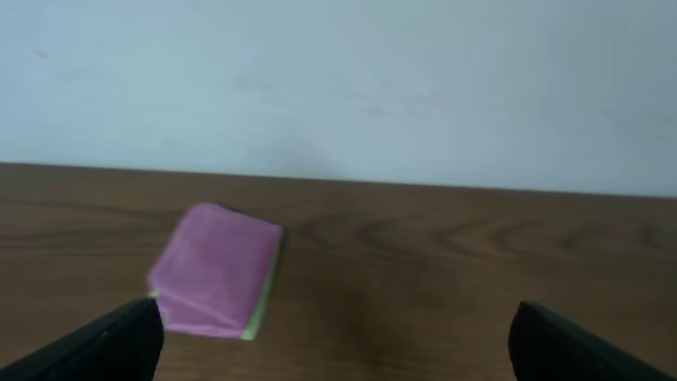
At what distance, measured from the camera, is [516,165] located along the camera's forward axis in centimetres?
62.6

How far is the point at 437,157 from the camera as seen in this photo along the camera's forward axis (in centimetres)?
61.9

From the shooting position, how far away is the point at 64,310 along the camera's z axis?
1.514 feet

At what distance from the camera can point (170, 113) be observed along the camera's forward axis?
0.577 m

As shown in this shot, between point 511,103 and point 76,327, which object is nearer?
point 76,327

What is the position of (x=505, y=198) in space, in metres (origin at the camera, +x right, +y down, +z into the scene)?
(0.280, 0.012, 0.640)

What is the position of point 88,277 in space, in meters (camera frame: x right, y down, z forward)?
(-0.329, 0.114, 0.491)

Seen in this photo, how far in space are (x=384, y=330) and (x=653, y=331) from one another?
0.355 metres

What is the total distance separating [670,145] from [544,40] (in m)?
0.301

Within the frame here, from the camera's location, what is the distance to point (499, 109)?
1.820ft

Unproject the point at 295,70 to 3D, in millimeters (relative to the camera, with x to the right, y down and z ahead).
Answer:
(-60, -166, 523)

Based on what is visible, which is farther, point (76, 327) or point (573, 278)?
point (573, 278)

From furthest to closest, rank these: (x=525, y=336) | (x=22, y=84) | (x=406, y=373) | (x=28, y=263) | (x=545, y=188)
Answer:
(x=545, y=188) → (x=22, y=84) → (x=28, y=263) → (x=406, y=373) → (x=525, y=336)

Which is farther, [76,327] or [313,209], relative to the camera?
[313,209]

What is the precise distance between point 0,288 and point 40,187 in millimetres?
174

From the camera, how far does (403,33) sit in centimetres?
48.2

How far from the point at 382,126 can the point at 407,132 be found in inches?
1.57

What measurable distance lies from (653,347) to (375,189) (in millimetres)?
418

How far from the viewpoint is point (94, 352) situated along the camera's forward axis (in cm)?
7.0

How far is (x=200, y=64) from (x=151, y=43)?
0.067 meters

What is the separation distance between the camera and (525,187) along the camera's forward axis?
0.661 metres

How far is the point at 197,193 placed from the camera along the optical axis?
0.599 m

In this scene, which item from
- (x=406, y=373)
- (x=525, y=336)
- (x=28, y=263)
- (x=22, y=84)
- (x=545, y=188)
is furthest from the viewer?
(x=545, y=188)
